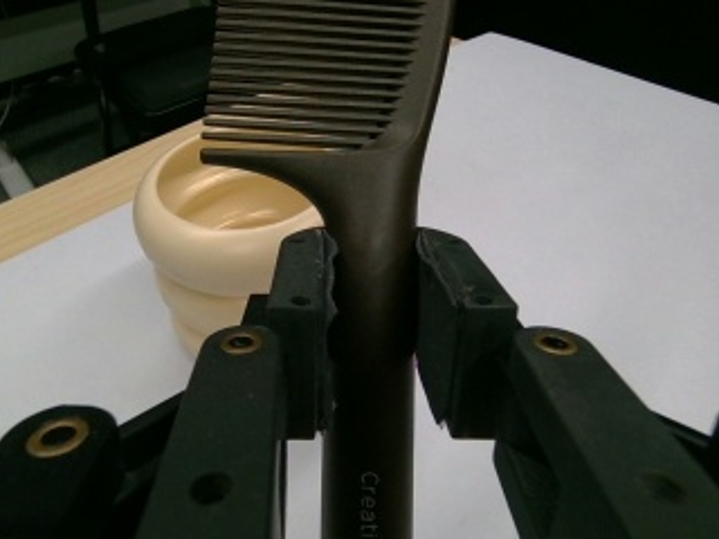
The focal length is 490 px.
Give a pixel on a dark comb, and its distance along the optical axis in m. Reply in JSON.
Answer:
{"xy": [371, 270], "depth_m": 0.100}

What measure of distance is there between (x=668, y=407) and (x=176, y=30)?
3.934 ft

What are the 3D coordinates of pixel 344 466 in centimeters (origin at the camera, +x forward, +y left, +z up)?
(9.7, 0.3, -3.9)

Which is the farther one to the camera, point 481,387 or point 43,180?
point 43,180

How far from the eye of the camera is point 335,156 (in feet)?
0.331

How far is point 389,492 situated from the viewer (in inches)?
3.82

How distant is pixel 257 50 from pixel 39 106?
2.050 metres

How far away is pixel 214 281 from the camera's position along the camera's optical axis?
7.57 inches

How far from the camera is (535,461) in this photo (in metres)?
0.072

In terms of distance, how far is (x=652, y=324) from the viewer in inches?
11.23

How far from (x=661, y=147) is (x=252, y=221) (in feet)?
1.156

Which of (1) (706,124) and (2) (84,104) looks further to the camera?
(2) (84,104)

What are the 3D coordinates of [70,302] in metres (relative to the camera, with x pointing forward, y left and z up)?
(0.284, 0.174, -0.020)

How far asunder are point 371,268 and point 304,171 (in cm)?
2.4

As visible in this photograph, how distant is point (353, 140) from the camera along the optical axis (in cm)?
10.2

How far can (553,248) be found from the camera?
12.83 inches

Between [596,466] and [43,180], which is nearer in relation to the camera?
[596,466]

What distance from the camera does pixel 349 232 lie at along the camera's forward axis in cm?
10.1
